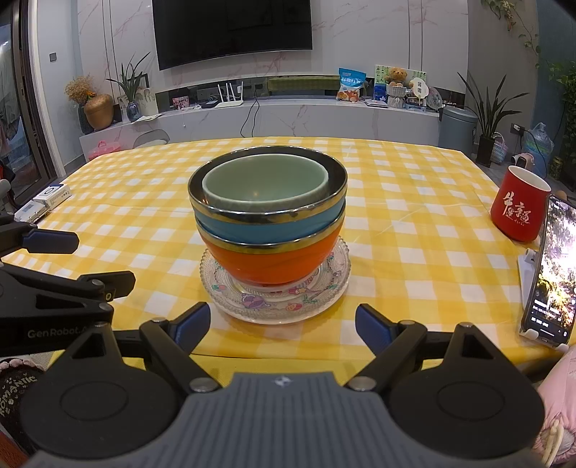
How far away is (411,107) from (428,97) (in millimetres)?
179

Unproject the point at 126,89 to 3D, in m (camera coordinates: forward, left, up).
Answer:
(1.751, 1.354, 1.321)

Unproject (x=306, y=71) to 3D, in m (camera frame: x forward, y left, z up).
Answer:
(1.664, -0.162, 1.239)

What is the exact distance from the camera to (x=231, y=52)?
155.1 cm

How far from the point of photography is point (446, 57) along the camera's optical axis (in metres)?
1.34

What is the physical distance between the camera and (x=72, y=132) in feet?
6.44

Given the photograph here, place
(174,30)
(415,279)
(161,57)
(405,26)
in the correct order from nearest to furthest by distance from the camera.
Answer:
(415,279), (405,26), (174,30), (161,57)

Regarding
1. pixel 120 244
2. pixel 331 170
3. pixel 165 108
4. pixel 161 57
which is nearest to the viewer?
pixel 331 170

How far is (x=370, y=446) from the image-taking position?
37mm

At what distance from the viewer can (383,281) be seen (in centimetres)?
26.1

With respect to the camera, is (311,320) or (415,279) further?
(415,279)

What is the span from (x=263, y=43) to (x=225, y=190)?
6.071ft

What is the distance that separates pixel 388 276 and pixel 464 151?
1618 mm

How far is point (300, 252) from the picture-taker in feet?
0.62

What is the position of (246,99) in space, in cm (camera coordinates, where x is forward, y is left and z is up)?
(181.5, 28.5, 107.8)

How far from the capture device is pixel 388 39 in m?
1.39

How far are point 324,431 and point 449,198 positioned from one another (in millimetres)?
452

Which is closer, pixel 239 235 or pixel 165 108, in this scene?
pixel 239 235

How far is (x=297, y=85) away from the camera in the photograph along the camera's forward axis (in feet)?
5.76

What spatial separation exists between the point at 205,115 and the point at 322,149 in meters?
1.51

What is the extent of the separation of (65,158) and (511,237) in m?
3.23

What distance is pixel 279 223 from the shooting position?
16.9 centimetres

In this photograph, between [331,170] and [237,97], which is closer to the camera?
[331,170]
